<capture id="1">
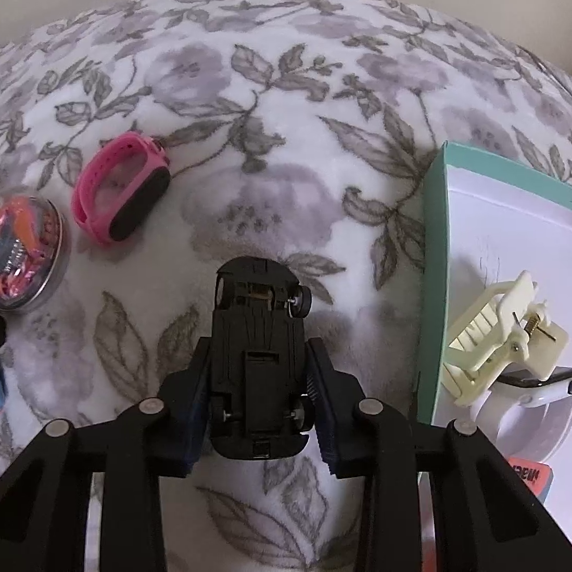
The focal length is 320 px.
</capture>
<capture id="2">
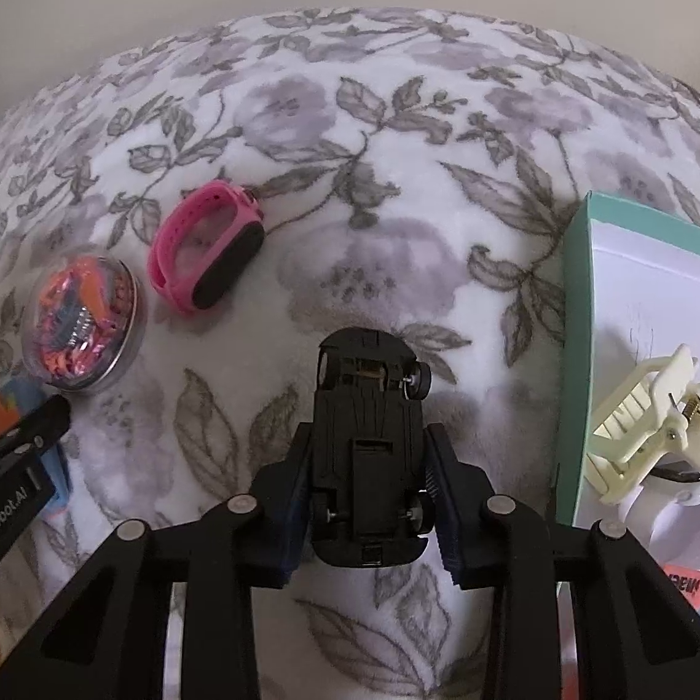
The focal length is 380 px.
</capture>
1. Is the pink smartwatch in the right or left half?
left
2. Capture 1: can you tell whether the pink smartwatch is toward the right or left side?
left
